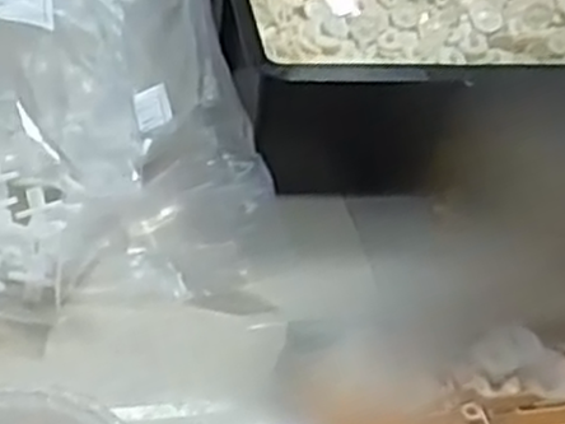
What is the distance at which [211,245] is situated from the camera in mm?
548

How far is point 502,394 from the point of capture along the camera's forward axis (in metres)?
0.466

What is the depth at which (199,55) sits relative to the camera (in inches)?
24.37

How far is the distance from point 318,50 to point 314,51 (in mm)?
10

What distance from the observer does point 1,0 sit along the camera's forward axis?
1.860ft

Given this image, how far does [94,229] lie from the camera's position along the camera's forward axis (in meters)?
0.547

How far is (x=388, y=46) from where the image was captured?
2.401ft

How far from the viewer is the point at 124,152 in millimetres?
594

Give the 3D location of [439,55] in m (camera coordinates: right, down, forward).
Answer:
(0.120, -0.120, 0.743)

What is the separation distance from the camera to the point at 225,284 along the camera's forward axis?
1.788ft

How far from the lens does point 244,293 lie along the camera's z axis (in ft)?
1.801

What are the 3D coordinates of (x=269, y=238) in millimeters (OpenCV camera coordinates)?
(-8, 15, 544)

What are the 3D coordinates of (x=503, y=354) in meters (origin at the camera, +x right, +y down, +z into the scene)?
(0.108, 0.070, 0.482)
